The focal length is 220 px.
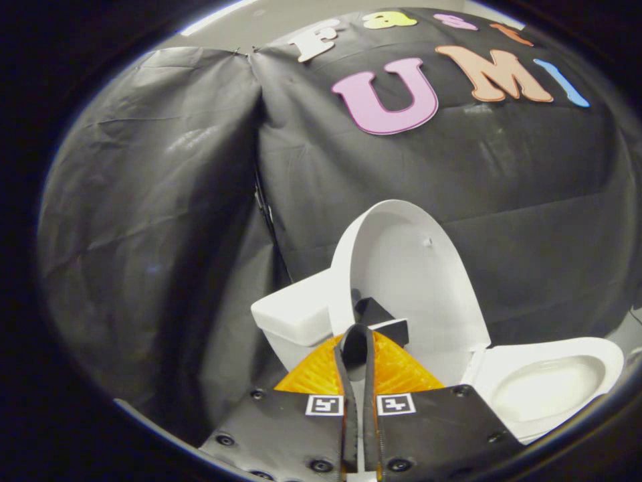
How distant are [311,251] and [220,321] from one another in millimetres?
367

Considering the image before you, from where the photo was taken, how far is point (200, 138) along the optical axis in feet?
1.640

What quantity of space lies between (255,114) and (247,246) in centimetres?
54.6

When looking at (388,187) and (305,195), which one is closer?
(388,187)

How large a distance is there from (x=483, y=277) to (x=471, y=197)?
0.255 m

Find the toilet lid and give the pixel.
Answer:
(412, 281)

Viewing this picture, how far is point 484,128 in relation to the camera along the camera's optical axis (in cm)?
37.7

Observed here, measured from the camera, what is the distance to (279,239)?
2.386ft

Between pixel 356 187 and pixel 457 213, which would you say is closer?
pixel 457 213

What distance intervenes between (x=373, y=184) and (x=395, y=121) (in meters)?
0.222

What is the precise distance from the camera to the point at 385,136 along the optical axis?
1.715 ft

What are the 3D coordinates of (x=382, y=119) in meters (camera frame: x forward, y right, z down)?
(0.509, 0.151, -0.395)

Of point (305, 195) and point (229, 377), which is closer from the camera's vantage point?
point (229, 377)

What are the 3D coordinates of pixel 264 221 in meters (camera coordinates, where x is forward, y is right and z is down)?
(0.657, -0.175, -0.067)

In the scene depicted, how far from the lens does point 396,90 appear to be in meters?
0.461

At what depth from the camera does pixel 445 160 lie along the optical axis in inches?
18.13

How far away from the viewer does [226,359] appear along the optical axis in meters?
0.426

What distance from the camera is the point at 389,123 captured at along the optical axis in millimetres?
503
